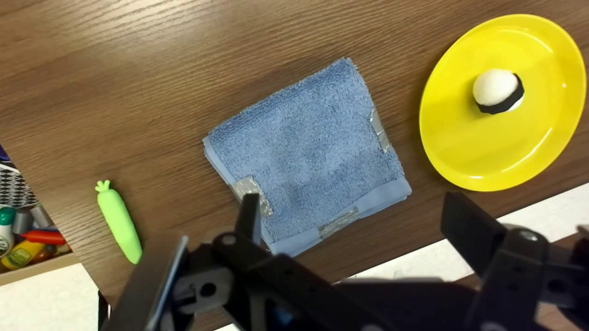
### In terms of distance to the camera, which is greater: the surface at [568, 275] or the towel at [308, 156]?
The towel at [308, 156] is farther.

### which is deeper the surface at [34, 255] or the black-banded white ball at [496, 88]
The surface at [34, 255] is more distant.

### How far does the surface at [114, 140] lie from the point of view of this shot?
Roughly 33.6 centimetres.

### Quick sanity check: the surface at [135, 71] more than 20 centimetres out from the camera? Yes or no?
Yes

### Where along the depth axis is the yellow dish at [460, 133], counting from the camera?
The camera is 36.5 centimetres from the yellow dish at [460, 133].

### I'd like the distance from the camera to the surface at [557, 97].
Estimated at 36.3 centimetres.

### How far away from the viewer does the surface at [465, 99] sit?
Maybe 35.4 centimetres.

